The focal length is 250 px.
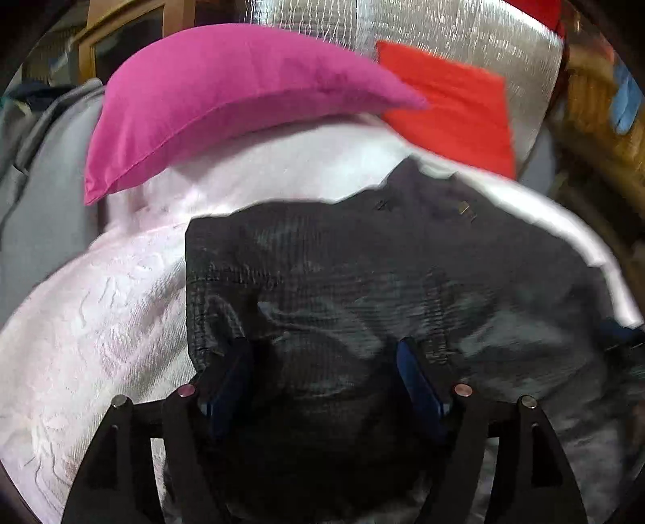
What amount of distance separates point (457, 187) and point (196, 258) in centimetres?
31.7

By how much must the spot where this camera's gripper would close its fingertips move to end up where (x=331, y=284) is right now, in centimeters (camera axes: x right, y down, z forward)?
(0.6, -3.0, 1.5)

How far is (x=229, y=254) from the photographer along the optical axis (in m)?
0.151

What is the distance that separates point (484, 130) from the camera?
43.8 cm

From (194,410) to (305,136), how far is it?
0.298 meters

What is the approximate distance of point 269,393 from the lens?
0.348ft

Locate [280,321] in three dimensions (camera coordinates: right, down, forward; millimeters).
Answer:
(-22, 24, 129)

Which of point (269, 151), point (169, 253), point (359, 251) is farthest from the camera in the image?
point (269, 151)

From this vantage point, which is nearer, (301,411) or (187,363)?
(301,411)

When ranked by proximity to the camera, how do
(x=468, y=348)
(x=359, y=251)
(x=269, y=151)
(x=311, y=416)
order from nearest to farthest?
(x=311, y=416), (x=468, y=348), (x=359, y=251), (x=269, y=151)

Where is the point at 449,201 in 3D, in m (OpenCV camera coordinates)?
(0.149, -0.089, 0.254)

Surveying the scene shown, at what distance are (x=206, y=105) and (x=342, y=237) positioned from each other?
0.521 ft

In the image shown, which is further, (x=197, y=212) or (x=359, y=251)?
(x=197, y=212)

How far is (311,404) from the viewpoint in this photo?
0.105 meters

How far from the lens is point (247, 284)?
0.139 metres

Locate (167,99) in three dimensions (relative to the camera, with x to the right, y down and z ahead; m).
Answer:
(-0.126, -0.144, 0.133)

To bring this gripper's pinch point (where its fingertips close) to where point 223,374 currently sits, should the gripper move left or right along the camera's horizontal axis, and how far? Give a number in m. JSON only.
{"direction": "left", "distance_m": 0.036}

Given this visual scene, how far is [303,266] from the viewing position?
0.501 feet

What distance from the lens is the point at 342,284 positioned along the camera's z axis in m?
0.146

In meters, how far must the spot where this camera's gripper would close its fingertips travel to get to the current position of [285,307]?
0.027

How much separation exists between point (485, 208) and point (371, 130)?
189mm

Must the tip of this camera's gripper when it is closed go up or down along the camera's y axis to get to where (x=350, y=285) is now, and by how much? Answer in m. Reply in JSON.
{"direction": "up", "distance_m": 0.030}

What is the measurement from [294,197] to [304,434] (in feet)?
0.813

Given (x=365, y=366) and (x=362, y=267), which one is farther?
(x=362, y=267)

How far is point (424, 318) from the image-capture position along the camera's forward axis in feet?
0.443

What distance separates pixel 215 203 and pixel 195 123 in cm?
12.7

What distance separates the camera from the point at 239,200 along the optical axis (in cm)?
27.8
